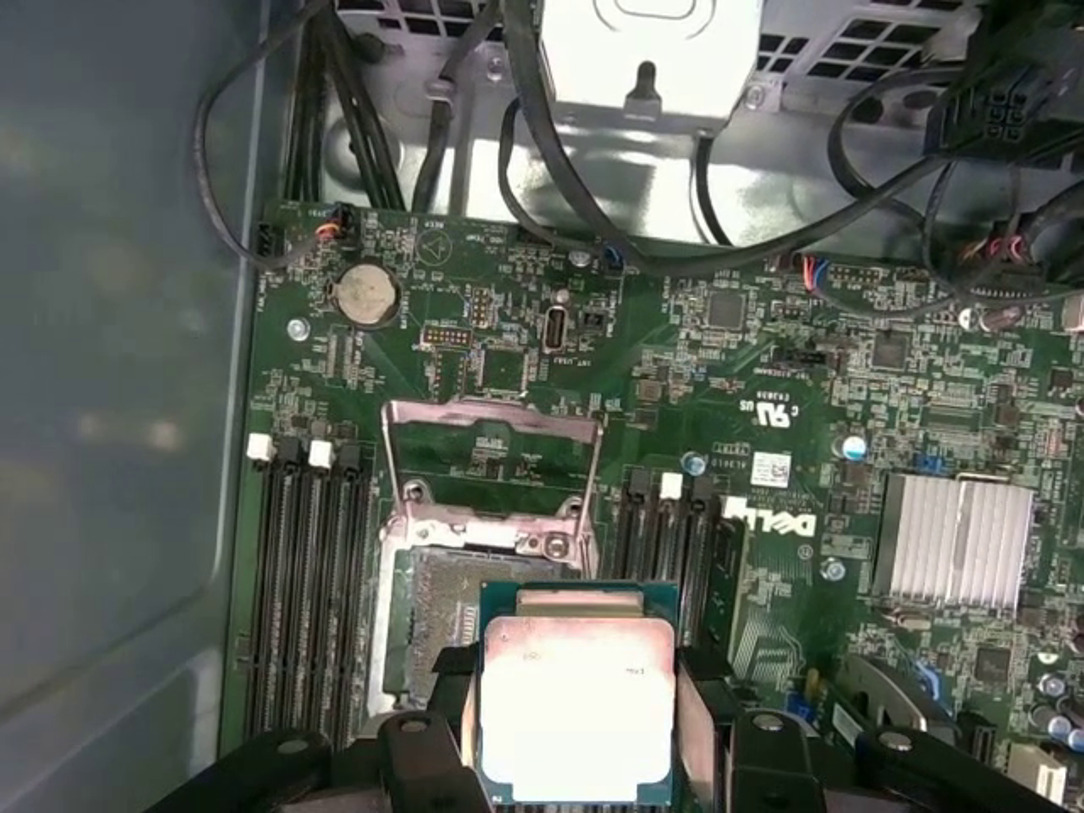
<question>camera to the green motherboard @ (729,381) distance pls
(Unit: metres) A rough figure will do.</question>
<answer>0.23 m</answer>
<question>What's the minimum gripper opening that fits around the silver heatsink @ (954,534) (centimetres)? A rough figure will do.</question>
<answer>5 cm</answer>
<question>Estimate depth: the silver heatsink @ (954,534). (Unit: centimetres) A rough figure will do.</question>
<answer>22 cm</answer>
